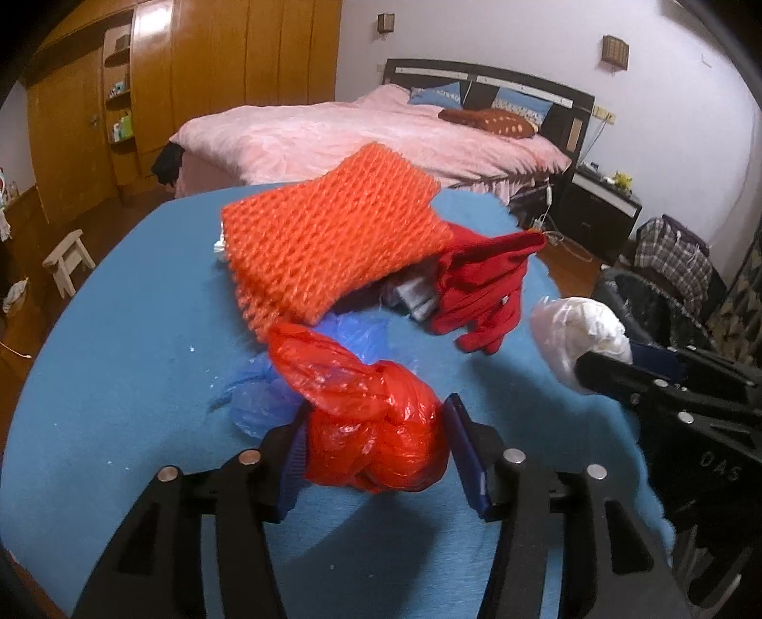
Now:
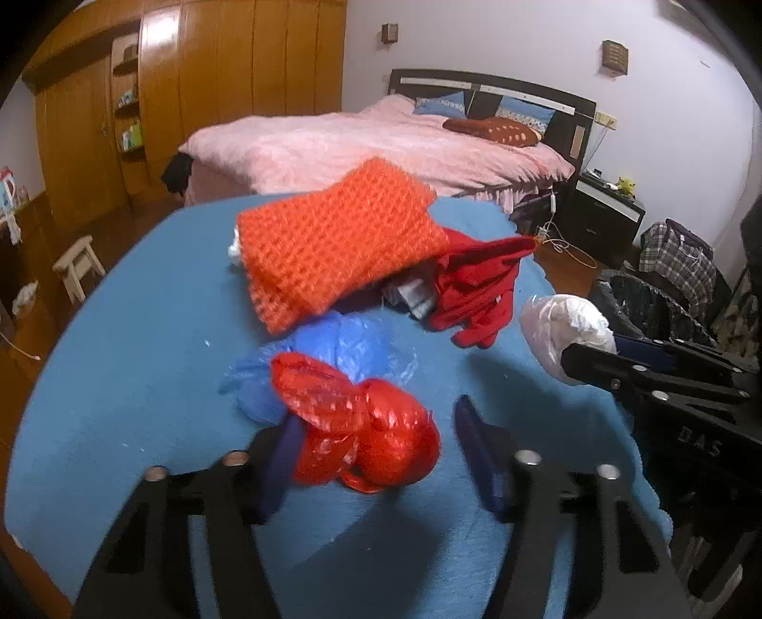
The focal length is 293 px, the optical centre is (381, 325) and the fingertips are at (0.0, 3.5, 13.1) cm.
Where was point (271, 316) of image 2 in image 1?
[261, 324]
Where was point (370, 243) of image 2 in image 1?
[368, 241]
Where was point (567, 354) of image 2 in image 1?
[583, 363]
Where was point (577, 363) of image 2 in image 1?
[594, 373]
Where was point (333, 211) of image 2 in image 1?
[326, 204]
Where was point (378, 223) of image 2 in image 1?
[377, 217]
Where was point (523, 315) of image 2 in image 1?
[533, 319]
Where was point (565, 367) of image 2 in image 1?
[580, 377]
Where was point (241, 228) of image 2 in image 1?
[226, 224]
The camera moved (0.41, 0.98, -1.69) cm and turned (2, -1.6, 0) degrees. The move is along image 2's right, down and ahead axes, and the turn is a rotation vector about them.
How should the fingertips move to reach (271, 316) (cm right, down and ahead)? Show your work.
Same point in image 1: (261, 324)
Lens distortion: small
Without the rotation = (261, 324) rotated by (-2, 1.6, 0) degrees = (270, 334)
Disparity in y = 334 - 316 = 18 px
Pixels from centre = 334 - 325 = 9 px
Depth = (focal length * move down - pixels from centre * move ahead) / disparity = (293 * 0.98 - 9 * (-1.69)) / 18 = (287.14 - (-15.21)) / 18 = 302.35 / 18 = 16.8 cm
Right of the camera ≈ -6.6 cm
Down from the camera ≈ -0.5 cm
From the fingertips = (right, down, depth) - fingertips = (-6.6, -0.5, 16.8) - (0.0, 3.5, 13.1) = (-6.6, -4.0, 3.7) cm
Would closing now pinch that exact spot? no
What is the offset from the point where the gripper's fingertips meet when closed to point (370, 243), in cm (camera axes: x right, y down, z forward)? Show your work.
Same point in image 1: (368, 241)
Lens distortion: small
Without the rotation = (368, 241) rotated by (-2, 1.6, 0) degrees = (376, 252)
Disparity in y = 252 - 243 = 9 px, too small to triangulate
Depth by eye ≈ 18.6 cm
Right of the camera = (x - centre x) * depth / focal length = (370 - 381) * 18.6 / 293 = -0.7 cm
Down from the camera = (y - centre y) * depth / focal length = (243 - 325) * 18.6 / 293 = -5.2 cm
From the fingertips = (right, down, depth) - fingertips = (-0.7, -5.2, 18.6) - (0.0, 3.5, 13.1) = (-0.7, -8.7, 5.5) cm
Would closing now pinch that exact spot? no
